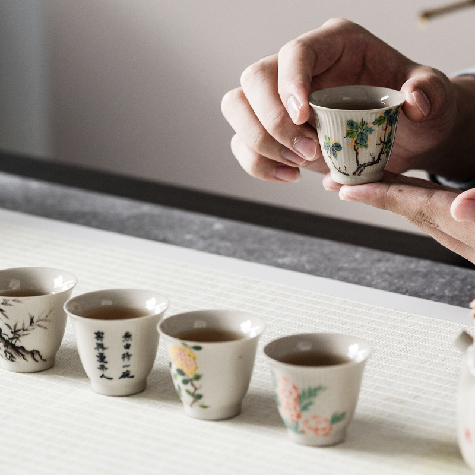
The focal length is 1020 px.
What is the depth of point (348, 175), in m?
0.765
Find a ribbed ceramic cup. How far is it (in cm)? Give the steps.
Position in the image: (317, 385)
Edge pixels: (313, 445), (320, 333)
Span in the image = √((320 − 313)² + (445 − 333)²) = 112 px
Actual span ≈ 6.4 cm
Depth = focal length × actual span / span in the image = 1020 × 6.4 / 112 = 58.3 cm
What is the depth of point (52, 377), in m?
0.687
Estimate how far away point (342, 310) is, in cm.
79.0
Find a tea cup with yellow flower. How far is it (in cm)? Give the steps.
Position in the image: (212, 358)
Edge pixels: (211, 419), (212, 310)
Span in the image = √((212 − 211)² + (419 − 310)²) = 109 px
Actual span ≈ 6.6 cm
Depth = focal length × actual span / span in the image = 1020 × 6.6 / 109 = 61.8 cm
